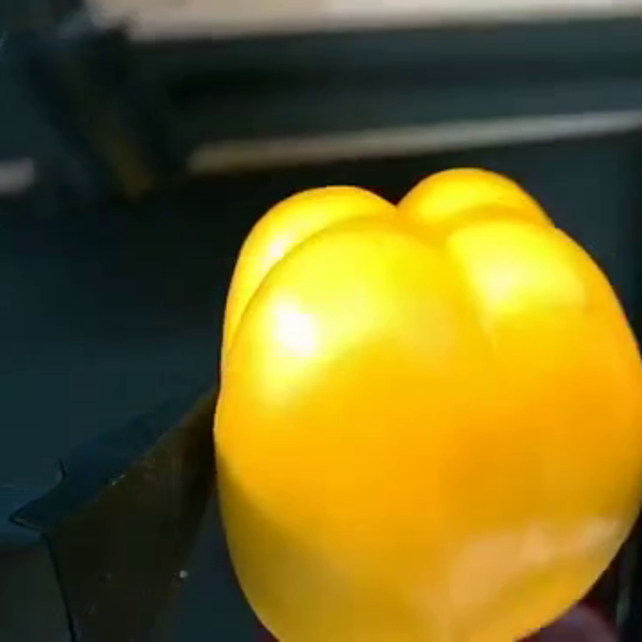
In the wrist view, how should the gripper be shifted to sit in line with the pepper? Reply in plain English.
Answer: Adjust 0.3 centimeters left and 1.6 centimeters up.
